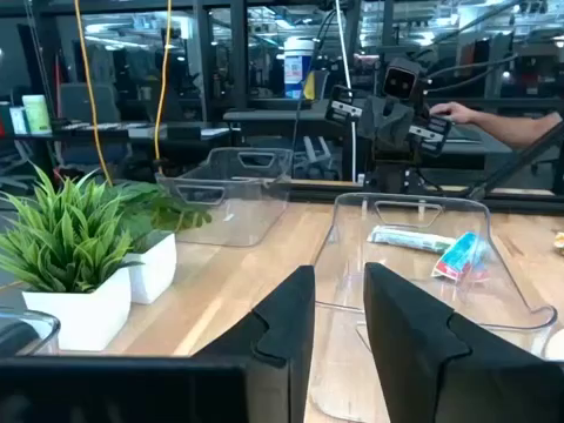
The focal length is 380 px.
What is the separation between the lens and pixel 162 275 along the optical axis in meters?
0.461

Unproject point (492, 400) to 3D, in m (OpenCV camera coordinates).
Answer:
(0.026, 0.023, 0.044)

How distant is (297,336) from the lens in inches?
2.53

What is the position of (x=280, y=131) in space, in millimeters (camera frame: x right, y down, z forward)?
(-4, -233, 1107)

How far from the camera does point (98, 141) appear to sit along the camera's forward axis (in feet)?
7.587

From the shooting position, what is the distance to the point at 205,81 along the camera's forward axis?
10.669 feet

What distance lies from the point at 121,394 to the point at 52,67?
14.371 feet

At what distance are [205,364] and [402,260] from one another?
53.6 cm

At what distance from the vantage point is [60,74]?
364.5cm

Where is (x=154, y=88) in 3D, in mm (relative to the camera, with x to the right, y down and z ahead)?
(-1172, -1132, 3562)

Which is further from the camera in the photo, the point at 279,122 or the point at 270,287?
the point at 279,122

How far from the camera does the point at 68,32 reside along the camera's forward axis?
357.9cm

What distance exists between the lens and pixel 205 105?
3239mm

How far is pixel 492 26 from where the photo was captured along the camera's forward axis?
2933mm

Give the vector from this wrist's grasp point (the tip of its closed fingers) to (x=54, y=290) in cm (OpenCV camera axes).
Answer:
(-22.0, 5.2, 24.1)

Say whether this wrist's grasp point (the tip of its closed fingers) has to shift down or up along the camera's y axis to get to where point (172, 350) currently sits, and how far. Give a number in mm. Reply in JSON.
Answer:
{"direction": "down", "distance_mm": 113}

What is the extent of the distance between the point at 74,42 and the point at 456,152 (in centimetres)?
379.3

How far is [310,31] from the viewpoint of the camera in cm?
286.9

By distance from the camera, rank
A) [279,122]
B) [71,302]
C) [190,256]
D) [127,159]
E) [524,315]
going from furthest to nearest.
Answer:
[127,159]
[279,122]
[190,256]
[524,315]
[71,302]

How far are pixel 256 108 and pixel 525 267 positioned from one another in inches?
35.83

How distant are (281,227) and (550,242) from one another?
0.433 metres

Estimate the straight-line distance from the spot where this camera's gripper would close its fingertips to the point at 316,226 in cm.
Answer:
57.0

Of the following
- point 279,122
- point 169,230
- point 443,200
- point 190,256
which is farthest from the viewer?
point 279,122

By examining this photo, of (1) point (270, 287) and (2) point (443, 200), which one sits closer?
(1) point (270, 287)

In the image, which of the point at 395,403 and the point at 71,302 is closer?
the point at 395,403

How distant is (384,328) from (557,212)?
0.778 metres

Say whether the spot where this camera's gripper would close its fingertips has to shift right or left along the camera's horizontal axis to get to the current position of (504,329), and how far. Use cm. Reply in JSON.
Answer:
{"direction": "right", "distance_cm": 21.2}
